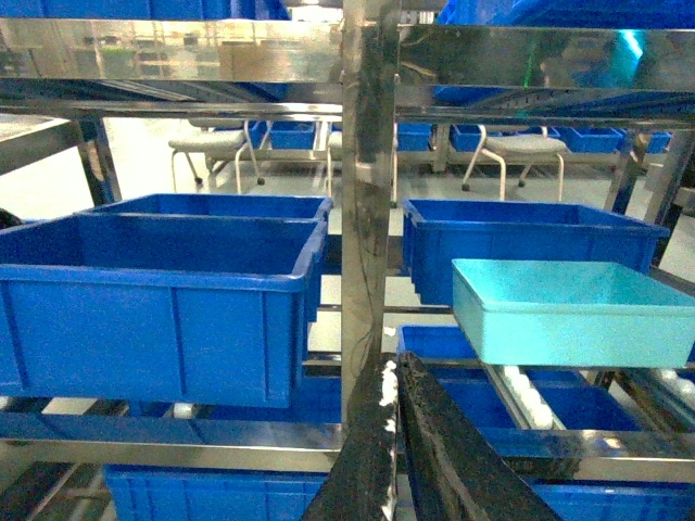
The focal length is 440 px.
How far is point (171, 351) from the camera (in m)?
0.500
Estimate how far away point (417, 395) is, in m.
0.084
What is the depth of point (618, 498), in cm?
73.0
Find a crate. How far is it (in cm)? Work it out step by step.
Position in the image: (442, 230)
Endpoints: (403, 252), (653, 252)
Span in pixels = 653 − 403 = 250 px
Physical span ≈ 50.6 cm
Depth = focal length × physical span / span in pixels = 440 × 50.6 / 250 = 89.1 cm
